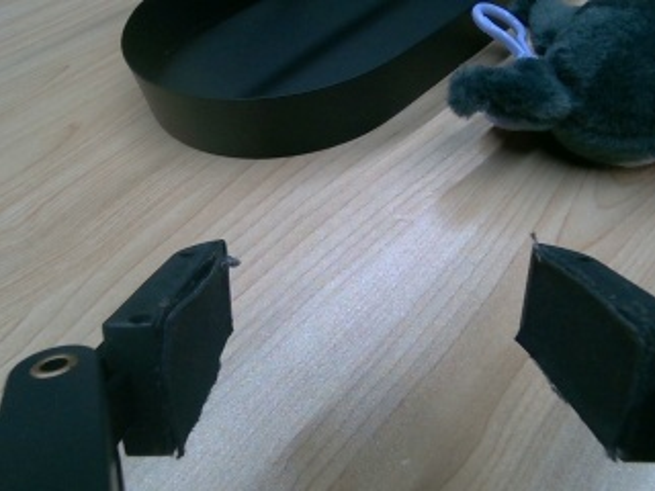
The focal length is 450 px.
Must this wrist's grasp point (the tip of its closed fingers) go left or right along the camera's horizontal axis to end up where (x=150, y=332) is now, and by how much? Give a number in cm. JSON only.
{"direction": "left", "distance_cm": 3.8}

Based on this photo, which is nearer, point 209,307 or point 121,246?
point 209,307

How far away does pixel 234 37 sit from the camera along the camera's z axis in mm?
259

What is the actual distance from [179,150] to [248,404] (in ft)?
0.42

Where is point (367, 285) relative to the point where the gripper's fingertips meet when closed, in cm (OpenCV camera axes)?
(0.3, 0.6, 4.0)

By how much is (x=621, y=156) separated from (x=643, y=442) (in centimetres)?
12.2

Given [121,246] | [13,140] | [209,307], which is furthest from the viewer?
[13,140]

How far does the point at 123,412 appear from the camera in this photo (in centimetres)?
7.0

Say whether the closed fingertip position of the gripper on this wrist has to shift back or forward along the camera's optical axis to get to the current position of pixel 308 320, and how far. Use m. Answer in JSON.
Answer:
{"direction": "forward", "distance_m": 0.035}

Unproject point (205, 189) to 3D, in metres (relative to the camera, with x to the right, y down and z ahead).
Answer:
(-0.052, -0.024, 0.192)

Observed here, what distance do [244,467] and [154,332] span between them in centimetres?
7.3

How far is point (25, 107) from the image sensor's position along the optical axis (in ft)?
0.81

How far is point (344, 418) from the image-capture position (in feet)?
0.42

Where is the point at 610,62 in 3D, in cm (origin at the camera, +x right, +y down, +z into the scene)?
(9.4, -6.1, 14.5)

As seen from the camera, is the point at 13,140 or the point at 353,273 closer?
the point at 353,273

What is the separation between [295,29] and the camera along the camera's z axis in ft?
0.84

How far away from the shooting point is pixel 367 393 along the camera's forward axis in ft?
0.43

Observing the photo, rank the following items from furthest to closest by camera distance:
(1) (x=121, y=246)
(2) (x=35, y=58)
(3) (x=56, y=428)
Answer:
1. (2) (x=35, y=58)
2. (1) (x=121, y=246)
3. (3) (x=56, y=428)

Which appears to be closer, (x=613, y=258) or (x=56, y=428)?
(x=56, y=428)

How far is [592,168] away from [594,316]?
0.12 m

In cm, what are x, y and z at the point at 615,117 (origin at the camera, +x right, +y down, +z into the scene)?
(9.7, -4.3, 14.7)

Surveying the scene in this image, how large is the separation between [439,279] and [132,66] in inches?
6.47

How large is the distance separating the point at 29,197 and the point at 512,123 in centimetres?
20.8

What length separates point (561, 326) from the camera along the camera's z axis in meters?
0.08

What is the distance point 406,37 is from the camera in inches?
9.37

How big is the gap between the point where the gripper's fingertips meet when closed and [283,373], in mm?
48

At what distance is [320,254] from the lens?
6.45 inches
